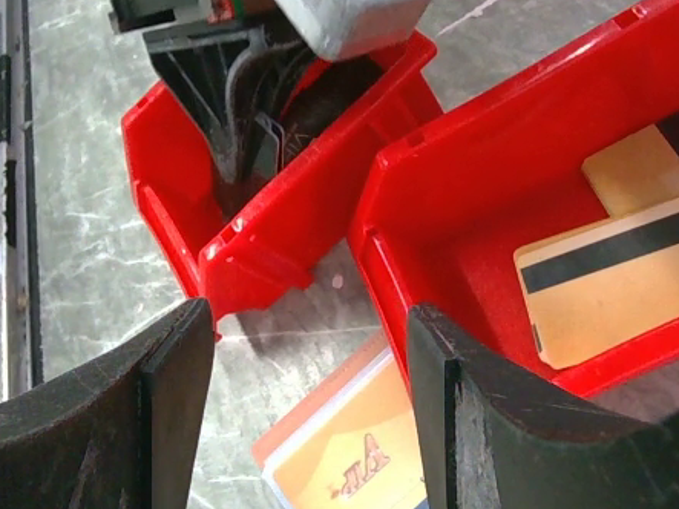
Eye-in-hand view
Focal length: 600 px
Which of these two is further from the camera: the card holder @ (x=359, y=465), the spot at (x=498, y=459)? The card holder @ (x=359, y=465).
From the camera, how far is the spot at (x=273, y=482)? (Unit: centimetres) 28.8 centimetres.
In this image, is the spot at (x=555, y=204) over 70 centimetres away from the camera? No.
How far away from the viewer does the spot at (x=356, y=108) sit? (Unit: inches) 10.4 inches.
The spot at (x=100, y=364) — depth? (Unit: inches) 4.1 inches.
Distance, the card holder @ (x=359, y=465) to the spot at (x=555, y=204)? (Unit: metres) 0.153 metres.
